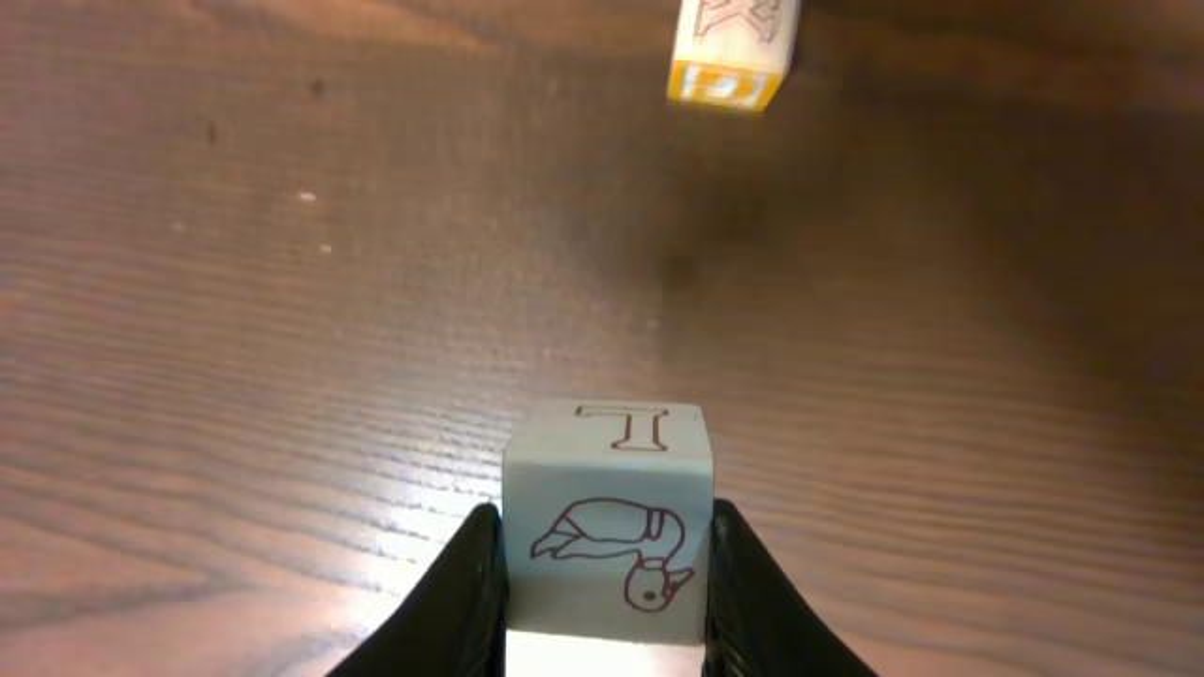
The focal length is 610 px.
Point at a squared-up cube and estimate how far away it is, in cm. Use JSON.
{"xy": [608, 472], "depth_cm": 8.7}
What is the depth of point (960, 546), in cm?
18.4
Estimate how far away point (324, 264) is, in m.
0.20
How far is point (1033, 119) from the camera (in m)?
0.18
